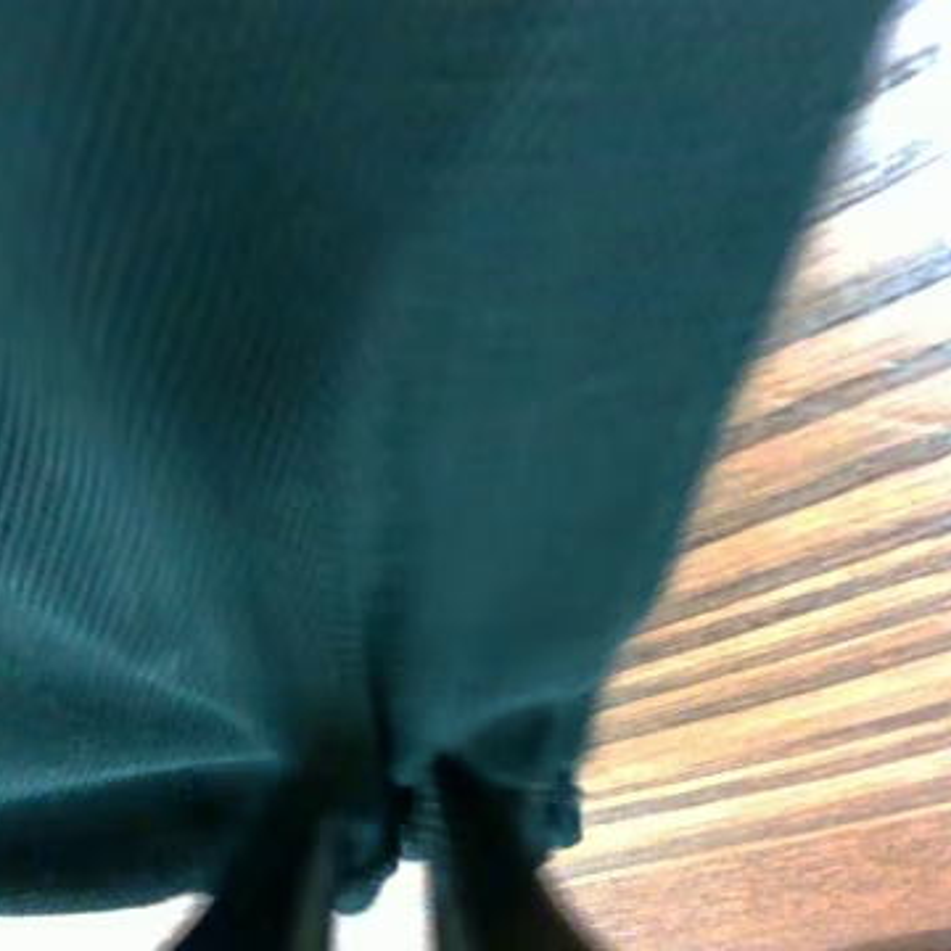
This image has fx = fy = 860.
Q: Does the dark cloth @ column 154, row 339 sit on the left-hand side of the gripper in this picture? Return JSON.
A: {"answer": true}
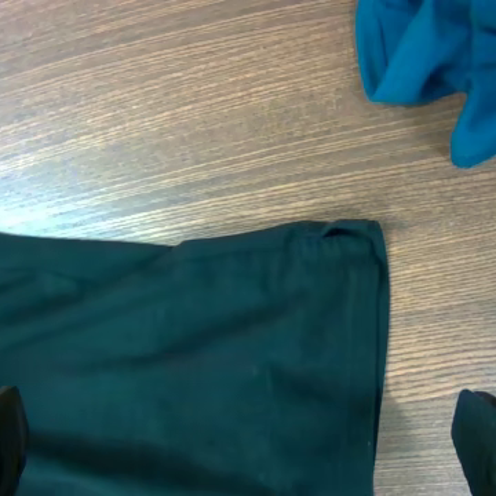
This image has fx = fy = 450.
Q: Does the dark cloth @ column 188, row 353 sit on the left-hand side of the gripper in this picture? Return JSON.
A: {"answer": true}
